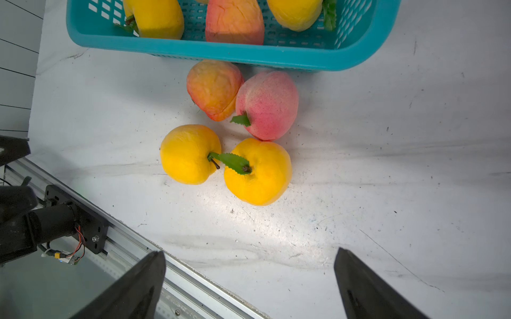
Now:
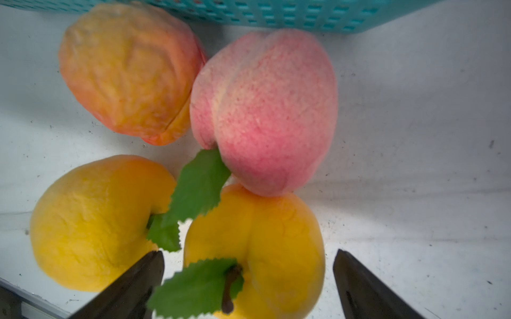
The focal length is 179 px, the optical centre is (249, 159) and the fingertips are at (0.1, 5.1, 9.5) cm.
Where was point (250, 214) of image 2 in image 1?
[256, 143]
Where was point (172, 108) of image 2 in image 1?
[227, 100]
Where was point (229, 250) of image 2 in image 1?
[247, 157]
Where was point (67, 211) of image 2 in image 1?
[182, 137]
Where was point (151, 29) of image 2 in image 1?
[224, 69]
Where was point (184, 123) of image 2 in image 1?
[230, 109]
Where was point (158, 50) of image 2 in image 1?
[226, 76]
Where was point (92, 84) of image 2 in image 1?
[201, 87]
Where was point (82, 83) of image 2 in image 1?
[197, 87]
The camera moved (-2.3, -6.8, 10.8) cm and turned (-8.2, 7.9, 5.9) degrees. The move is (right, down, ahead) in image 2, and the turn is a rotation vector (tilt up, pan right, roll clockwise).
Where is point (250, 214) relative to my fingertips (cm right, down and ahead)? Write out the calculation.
Same point in image 1: (256, 143)
Lens distortion: small
Corrected for the turn = (256, 143) rotated by (8.2, -7.9, -5.9) degrees = (228, 117)
Parallax in y = 117 - 214 = -97 px
Pixels from centre = 117 - 159 = -42 px
Depth = (focal length * move down - pixels from centre * move ahead) / parallax = (179 * (-6.8) - (-42) * 10.8) / (-97) = (-1217.2 - (-453.6)) / (-97) = -763.6 / (-97) = 7.9 cm
Right of the camera = (x - centre x) * depth / focal length = (250 - 249) * 7.9 / 179 = 0.0 cm
Down from the camera = (y - centre y) * depth / focal length = (214 - 159) * 7.9 / 179 = 2.4 cm
From the fingertips = (right, down, depth) - fingertips = (0.0, 2.4, 7.9) - (0.1, 5.1, 9.5) = (-0.1, -2.7, -1.6) cm
Between the fingers? no
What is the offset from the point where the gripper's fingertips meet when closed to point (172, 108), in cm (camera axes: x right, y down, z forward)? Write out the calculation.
Same point in image 1: (227, 100)
Lens distortion: small, but non-square pixels can throw off triangulation
Depth ≈ 9.9 cm
Right of the camera = (x - centre x) * depth / focal length = (172 - 249) * 9.9 / 179 = -4.3 cm
Down from the camera = (y - centre y) * depth / focal length = (108 - 159) * 9.9 / 179 = -2.8 cm
From the fingertips = (right, down, depth) - fingertips = (-4.3, -2.8, 9.9) - (0.1, 5.1, 9.5) = (-4.4, -7.9, 0.4) cm
Between the fingers? no
